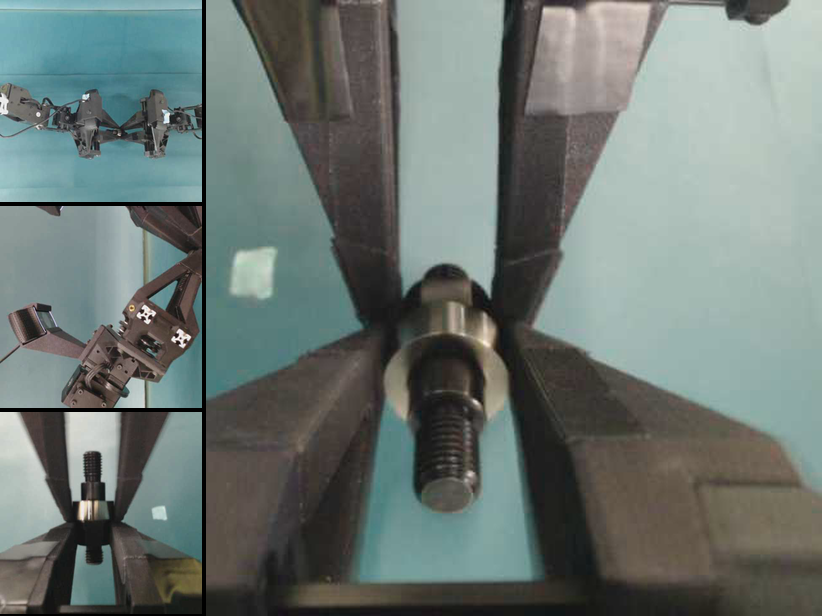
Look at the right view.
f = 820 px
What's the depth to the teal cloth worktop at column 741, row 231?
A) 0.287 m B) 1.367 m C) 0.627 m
A
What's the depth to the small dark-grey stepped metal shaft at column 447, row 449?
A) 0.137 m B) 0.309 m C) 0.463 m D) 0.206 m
A
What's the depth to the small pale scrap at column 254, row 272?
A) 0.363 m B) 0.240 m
B
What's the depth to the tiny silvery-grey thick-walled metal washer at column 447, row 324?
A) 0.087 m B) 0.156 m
B
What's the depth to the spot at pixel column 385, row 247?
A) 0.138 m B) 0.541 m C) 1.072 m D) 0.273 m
A
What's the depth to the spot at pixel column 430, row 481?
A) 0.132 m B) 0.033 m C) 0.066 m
A
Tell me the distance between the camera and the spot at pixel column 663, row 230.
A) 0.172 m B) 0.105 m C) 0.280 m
C
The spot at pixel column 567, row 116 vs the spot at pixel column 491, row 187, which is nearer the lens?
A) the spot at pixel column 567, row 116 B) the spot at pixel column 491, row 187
A
